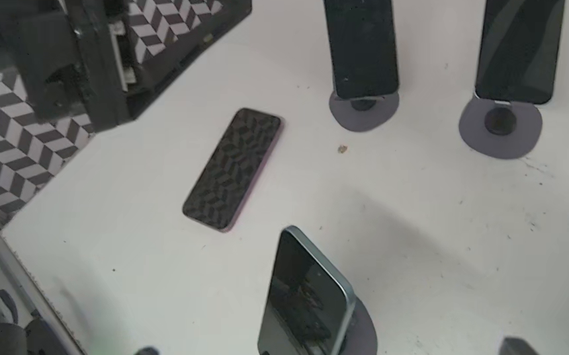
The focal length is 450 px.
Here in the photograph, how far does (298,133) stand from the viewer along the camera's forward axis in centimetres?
54.5

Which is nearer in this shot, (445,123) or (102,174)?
(445,123)

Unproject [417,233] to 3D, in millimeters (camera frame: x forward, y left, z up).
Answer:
(443, -135, -51)

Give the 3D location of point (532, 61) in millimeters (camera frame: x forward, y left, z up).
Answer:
(383, -231, 102)

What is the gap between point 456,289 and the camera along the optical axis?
0.410 metres

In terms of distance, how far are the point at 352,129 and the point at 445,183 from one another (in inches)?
4.85

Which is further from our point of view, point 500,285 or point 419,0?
point 419,0

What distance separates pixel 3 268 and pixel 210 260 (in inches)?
10.88

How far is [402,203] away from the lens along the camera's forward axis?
46.3cm

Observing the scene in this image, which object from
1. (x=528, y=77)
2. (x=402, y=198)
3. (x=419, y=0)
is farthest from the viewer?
(x=419, y=0)

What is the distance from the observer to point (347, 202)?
483 mm

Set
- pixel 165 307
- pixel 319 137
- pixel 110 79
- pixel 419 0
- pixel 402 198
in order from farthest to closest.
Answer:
pixel 419 0 → pixel 319 137 → pixel 165 307 → pixel 402 198 → pixel 110 79

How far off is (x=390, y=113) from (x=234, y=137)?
197mm

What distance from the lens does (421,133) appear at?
0.492 metres

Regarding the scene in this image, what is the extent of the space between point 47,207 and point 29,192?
104 millimetres

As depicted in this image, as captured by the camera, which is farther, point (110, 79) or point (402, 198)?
point (402, 198)

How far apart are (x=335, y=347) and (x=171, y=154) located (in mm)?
364

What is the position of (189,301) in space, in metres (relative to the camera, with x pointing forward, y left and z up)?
(0.489, 0.096, -0.120)

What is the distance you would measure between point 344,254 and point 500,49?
0.243m

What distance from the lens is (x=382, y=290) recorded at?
431 millimetres

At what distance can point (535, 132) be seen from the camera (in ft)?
1.473

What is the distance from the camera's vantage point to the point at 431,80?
52.1 cm

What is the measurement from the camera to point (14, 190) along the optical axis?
67.8cm
